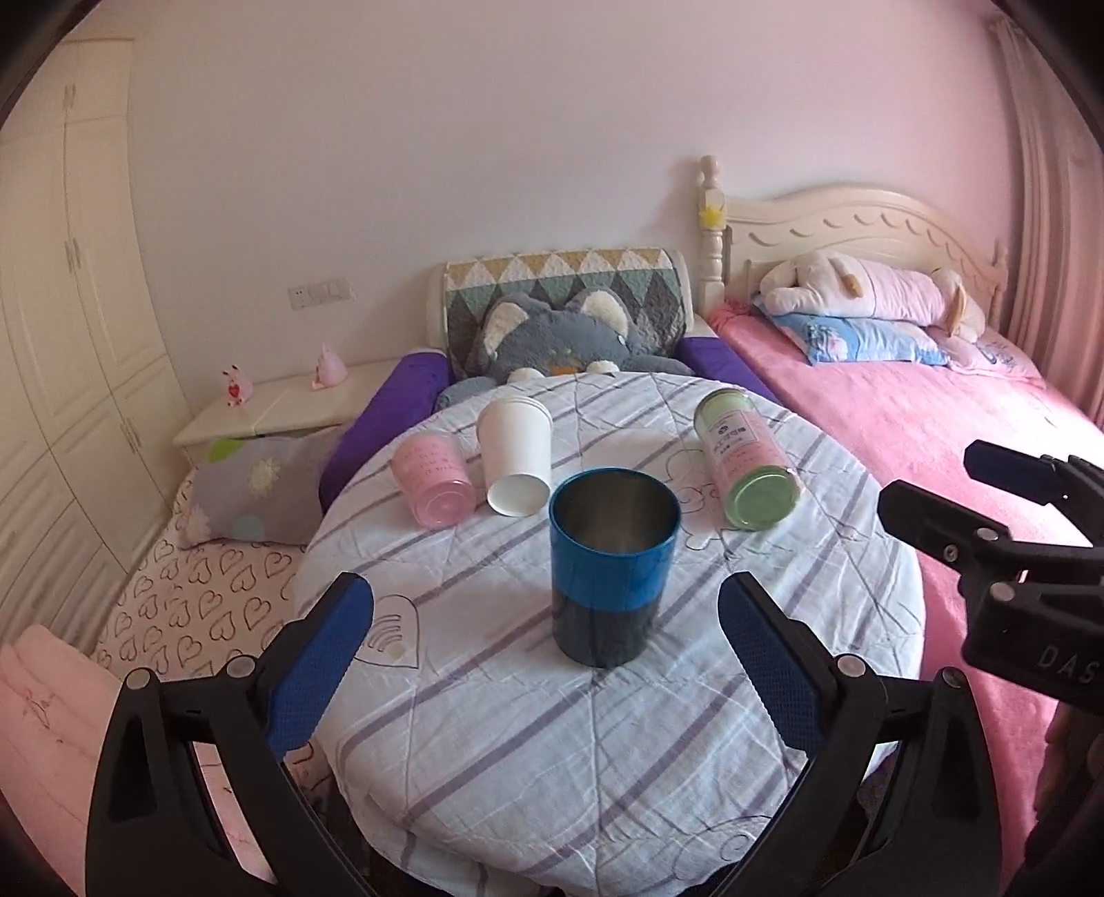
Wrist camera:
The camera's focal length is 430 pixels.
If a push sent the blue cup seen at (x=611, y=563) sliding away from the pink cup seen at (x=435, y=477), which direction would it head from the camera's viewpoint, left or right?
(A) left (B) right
(B) right
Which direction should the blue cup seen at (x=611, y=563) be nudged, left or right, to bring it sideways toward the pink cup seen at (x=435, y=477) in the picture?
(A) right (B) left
(B) left
